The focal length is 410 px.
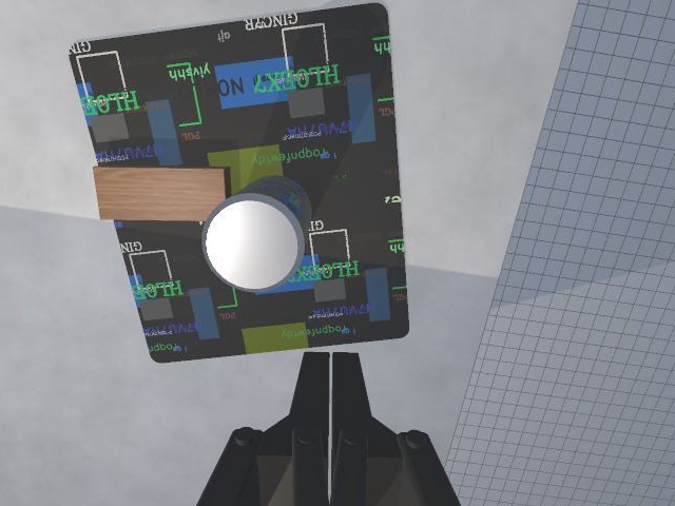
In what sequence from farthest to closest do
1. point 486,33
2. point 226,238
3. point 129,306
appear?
point 129,306
point 486,33
point 226,238

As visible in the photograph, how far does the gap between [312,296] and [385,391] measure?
0.13 metres

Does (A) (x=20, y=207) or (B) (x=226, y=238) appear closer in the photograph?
(B) (x=226, y=238)

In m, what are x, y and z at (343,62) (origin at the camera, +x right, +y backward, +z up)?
(0.004, -0.339, 0.159)

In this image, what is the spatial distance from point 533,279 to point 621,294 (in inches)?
12.45

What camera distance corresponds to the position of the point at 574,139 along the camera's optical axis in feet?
4.17

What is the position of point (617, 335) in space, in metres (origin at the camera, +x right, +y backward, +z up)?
(0.990, -1.467, -0.295)

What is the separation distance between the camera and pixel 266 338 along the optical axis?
0.41 meters

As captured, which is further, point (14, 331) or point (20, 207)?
point (14, 331)

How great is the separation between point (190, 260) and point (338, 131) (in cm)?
18.4

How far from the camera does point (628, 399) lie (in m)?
1.54

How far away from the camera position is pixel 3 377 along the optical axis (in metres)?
0.42

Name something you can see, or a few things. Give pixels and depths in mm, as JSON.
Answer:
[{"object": "can", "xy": [258, 234], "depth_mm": 253}, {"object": "block", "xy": [160, 191], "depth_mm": 342}]

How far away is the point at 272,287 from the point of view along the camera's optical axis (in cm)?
26.6

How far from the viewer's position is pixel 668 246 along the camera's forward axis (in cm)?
137.7

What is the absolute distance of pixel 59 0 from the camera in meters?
0.32

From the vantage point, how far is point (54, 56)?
0.33 meters

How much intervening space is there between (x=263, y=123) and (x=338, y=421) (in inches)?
11.71
